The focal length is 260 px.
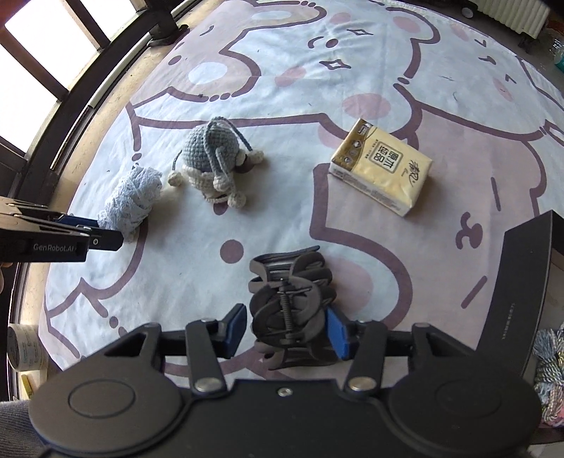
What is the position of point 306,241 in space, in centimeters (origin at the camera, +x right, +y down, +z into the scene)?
(1.5, -0.2, 21.1)

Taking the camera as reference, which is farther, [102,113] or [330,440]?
[102,113]

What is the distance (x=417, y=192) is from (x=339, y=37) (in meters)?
0.259

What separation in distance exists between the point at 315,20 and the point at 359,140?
27.0 centimetres

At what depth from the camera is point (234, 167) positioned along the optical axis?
0.719 ft

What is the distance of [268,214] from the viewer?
22.1cm

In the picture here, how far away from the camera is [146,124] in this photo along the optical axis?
10.98 inches

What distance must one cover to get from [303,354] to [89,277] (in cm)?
25.6

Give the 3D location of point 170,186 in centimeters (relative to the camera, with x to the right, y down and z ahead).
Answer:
(-11.8, -5.9, 24.4)

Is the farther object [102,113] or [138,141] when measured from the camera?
[102,113]

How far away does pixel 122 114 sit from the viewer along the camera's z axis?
30.5cm

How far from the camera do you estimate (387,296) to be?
0.194 meters

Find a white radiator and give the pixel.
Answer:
(508, 15)

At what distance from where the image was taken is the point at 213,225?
226mm

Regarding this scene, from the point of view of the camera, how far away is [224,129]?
198 millimetres

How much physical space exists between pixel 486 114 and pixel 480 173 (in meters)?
0.099

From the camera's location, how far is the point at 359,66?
0.251 meters

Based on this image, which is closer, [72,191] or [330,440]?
[330,440]
